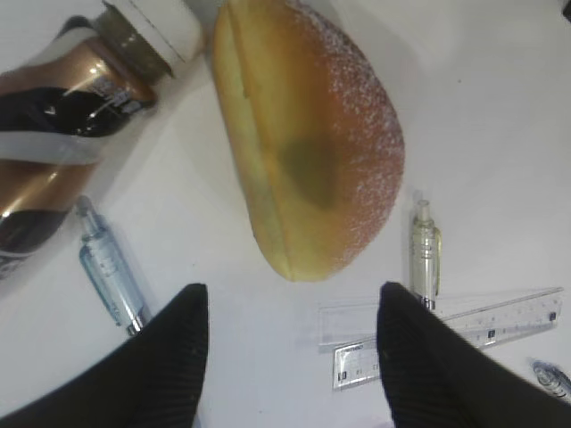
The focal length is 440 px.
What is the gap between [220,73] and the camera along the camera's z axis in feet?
0.472

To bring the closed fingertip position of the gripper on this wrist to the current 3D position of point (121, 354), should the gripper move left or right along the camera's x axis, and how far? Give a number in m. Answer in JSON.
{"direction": "left", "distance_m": 0.033}

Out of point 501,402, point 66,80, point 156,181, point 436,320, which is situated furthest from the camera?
point 156,181

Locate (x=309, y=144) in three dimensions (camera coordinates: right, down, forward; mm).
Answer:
(7, -18, 141)

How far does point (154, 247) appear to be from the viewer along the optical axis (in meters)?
0.202

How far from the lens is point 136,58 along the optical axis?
0.452ft

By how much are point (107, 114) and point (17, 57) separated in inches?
2.19

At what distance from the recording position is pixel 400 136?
5.90 inches

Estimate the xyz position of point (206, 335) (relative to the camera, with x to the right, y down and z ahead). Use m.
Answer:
(-0.021, 0.036, 0.115)

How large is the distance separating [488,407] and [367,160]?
93 millimetres

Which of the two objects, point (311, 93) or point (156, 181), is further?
point (156, 181)

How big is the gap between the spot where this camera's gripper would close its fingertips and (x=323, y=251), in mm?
46

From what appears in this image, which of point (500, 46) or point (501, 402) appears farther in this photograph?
point (500, 46)

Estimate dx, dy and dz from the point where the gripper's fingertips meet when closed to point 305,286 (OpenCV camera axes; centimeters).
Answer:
(0.8, 1.4, 10.8)

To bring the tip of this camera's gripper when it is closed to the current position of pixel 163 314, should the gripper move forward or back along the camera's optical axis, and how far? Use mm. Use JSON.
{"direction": "back", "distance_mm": 22}

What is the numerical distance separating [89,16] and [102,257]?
0.096m

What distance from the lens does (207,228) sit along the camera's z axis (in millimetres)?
205

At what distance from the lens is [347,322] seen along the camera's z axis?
24.3cm

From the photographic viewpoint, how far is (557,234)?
0.258 metres

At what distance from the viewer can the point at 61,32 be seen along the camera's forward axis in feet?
0.453

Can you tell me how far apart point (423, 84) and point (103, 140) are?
0.143 meters

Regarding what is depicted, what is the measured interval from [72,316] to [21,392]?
0.156 ft

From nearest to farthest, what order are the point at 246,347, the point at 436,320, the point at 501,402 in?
1. the point at 501,402
2. the point at 436,320
3. the point at 246,347

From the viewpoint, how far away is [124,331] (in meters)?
0.212

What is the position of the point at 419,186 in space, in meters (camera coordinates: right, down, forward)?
(0.068, -0.006, 0.225)

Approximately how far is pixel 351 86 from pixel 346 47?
0.014 metres
